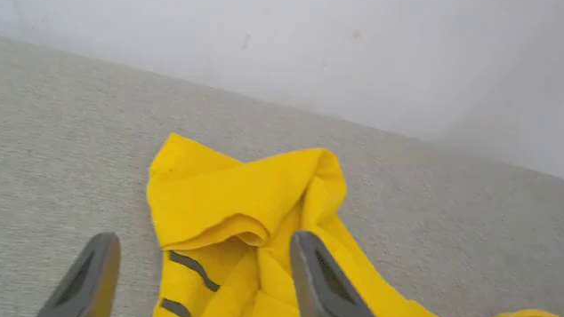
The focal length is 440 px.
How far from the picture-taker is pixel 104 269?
86 mm

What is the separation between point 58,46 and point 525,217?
534 millimetres

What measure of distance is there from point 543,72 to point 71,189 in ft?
2.02

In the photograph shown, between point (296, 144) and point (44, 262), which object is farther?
point (296, 144)

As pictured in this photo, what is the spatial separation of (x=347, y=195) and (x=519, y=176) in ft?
0.97

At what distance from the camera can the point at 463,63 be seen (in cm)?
59.3

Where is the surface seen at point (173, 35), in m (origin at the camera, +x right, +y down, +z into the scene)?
(-0.126, -0.141, 0.498)

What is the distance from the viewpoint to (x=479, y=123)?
0.68 meters

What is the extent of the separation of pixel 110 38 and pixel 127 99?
18.8 cm

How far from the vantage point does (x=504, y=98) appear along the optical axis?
0.65 metres

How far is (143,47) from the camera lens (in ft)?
1.65

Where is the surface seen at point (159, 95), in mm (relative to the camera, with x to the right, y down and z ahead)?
(-103, -53, 360)

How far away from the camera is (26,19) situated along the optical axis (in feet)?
1.48

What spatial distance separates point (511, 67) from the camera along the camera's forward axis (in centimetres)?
61.1

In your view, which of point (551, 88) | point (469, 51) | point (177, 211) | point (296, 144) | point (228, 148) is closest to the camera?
point (177, 211)

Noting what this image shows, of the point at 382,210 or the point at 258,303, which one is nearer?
the point at 258,303

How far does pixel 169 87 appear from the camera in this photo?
37.8 cm

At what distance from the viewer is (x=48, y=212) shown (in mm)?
227

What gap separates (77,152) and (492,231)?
358 millimetres

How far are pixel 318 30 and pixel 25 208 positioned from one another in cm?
39.3

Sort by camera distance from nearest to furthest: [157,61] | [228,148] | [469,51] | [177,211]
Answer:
[177,211]
[228,148]
[157,61]
[469,51]

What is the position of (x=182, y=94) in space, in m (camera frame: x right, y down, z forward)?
(-0.087, -0.055, 0.376)
